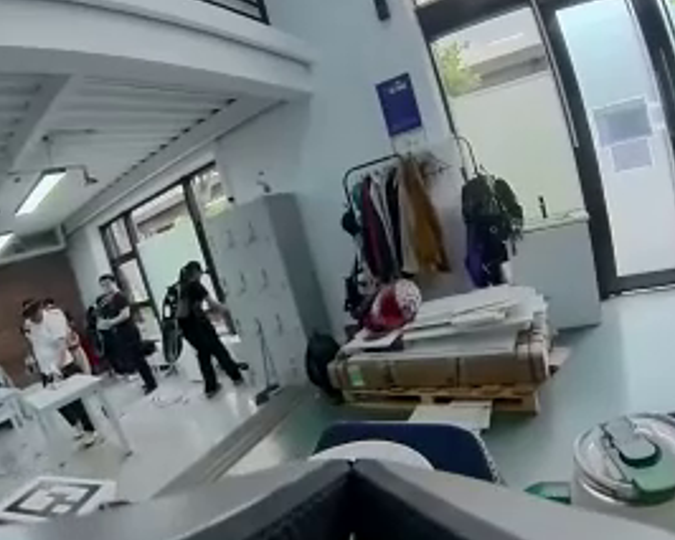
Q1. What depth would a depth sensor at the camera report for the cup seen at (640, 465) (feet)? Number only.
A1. 0.6

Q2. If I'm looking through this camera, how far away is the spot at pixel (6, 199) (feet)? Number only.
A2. 12.0

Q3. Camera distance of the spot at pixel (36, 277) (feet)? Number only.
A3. 18.3

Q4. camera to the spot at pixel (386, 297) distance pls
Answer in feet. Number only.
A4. 7.7

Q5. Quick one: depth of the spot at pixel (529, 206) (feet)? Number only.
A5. 9.6

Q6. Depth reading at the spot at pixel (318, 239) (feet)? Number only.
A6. 12.1

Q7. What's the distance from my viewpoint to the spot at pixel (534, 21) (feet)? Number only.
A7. 8.4

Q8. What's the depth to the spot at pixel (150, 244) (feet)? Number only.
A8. 17.9

